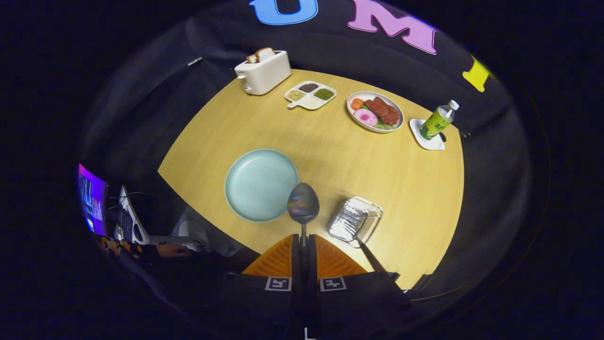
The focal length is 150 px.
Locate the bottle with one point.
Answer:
(439, 120)

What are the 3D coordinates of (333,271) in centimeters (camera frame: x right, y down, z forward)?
(1.7, 6.7, 7.7)

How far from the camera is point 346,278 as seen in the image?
0.063m

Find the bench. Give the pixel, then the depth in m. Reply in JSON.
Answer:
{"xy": [330, 156], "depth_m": 0.413}

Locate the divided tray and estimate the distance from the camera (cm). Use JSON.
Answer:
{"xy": [310, 95], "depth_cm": 48.7}

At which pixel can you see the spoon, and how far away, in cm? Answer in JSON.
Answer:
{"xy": [303, 204], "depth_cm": 15.7}

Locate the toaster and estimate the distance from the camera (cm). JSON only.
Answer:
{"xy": [262, 72], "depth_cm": 40.9}

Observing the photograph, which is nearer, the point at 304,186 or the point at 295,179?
the point at 304,186

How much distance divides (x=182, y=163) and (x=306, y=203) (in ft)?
1.840

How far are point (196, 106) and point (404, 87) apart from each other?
122.4cm

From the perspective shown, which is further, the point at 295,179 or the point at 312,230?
the point at 295,179

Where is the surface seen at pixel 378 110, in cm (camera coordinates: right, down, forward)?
(23.7, -24.5, 42.2)

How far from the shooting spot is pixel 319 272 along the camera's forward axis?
7.7cm

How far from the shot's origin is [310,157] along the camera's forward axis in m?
0.417

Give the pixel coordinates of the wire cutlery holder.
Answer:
(355, 221)

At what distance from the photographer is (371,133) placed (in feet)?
1.402

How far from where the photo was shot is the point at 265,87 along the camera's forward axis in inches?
19.09

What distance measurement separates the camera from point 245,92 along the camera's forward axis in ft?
1.786

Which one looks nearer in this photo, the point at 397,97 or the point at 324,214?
the point at 324,214

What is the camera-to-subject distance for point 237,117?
0.494m

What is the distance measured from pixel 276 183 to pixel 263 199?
0.057 metres

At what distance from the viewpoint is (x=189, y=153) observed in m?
0.460

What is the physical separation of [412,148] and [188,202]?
748 mm
